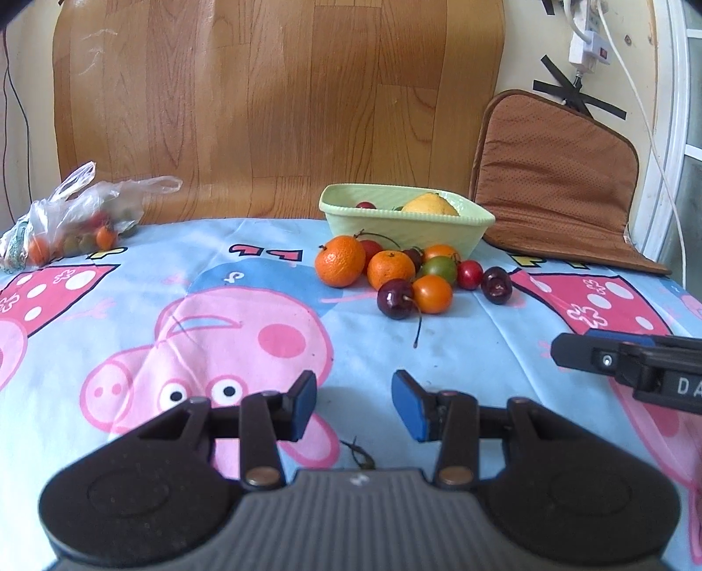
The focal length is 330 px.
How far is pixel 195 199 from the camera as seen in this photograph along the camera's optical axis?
16.96 inches

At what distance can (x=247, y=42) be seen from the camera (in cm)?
31.8

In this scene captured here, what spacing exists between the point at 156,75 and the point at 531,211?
61.9 centimetres

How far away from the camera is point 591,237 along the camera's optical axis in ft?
1.45

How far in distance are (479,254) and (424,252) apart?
0.309 feet

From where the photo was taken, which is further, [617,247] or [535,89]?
[617,247]

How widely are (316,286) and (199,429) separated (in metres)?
0.19

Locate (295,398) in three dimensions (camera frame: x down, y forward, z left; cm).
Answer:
(3.3, 10.8, 2.2)

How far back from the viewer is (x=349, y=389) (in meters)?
0.17

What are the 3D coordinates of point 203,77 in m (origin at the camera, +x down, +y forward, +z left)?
(-0.314, 0.340, 0.219)

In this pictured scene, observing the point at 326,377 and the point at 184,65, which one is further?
the point at 184,65

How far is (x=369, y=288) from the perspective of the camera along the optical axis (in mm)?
256

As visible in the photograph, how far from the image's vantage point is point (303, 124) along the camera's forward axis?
397 mm

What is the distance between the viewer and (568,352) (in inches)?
5.60

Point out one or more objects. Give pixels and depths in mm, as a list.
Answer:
- yellow fruit [430,205]: 290 mm
- pale green bowl [474,229]: 278 mm
- brown cushion [557,175]: 428 mm
- green fruit [440,269]: 250 mm

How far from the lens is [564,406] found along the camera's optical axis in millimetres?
154

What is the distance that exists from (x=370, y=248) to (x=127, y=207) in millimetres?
324

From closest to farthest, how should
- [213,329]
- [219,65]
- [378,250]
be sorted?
[213,329], [378,250], [219,65]
